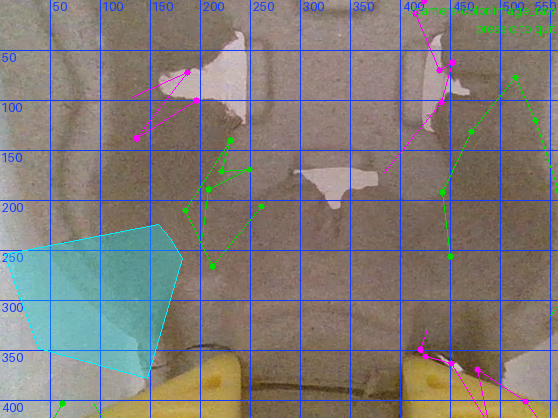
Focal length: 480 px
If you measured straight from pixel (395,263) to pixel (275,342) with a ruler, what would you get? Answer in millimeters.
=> The Euclidean distance from pixel (395,263) to pixel (275,342) measures 26 millimetres.
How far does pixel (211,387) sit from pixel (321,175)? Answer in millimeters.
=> The distance separating pixel (321,175) and pixel (211,387) is roughly 44 millimetres.
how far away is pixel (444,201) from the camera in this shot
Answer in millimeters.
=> Pixel (444,201) is at a depth of 91 millimetres.
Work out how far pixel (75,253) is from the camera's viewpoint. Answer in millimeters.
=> The camera's distance to pixel (75,253) comes out to 89 millimetres.
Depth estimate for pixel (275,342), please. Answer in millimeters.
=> Looking through the camera, pixel (275,342) is about 85 millimetres away.
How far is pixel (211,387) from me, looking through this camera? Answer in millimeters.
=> The camera's distance to pixel (211,387) comes out to 80 millimetres.
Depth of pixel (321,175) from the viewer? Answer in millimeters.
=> The estimated depth of pixel (321,175) from the camera is 96 millimetres.
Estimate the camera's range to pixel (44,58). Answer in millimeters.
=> In camera coordinates, pixel (44,58) has a depth of 80 millimetres.
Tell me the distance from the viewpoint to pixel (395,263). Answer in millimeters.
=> Pixel (395,263) sits 88 millimetres from the camera.
